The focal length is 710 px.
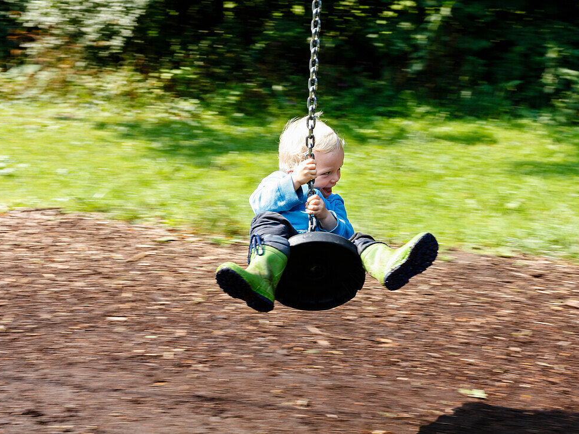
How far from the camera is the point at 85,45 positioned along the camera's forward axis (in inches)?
464

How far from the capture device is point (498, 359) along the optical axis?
167 inches

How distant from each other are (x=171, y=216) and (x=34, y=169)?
7.64 ft

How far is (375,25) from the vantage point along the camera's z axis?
1097 cm

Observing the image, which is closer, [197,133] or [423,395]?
[423,395]

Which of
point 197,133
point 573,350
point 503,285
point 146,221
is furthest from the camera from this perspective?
point 197,133

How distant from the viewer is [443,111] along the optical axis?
10.6 meters

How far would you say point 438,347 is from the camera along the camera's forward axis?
4373 millimetres

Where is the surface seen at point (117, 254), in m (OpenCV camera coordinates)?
(-1.39, 0.31, 5.77)

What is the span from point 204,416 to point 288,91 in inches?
321

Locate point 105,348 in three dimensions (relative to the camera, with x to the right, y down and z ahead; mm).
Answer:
(-1090, 778, 4232)

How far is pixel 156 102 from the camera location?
36.4 feet

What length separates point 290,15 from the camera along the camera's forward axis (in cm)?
1117

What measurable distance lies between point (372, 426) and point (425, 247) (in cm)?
94

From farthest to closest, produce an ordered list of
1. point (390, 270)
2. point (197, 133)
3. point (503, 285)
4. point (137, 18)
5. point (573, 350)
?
1. point (137, 18)
2. point (197, 133)
3. point (503, 285)
4. point (573, 350)
5. point (390, 270)

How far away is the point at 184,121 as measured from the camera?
10.3 m

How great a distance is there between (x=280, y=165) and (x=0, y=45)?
10.5 m

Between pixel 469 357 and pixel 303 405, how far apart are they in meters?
1.17

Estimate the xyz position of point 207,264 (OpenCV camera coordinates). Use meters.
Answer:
(-0.65, 0.37, 5.60)

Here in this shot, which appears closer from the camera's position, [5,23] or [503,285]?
[503,285]

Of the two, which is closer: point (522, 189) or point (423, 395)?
point (423, 395)

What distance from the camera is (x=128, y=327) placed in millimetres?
4536

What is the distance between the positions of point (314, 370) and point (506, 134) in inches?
262
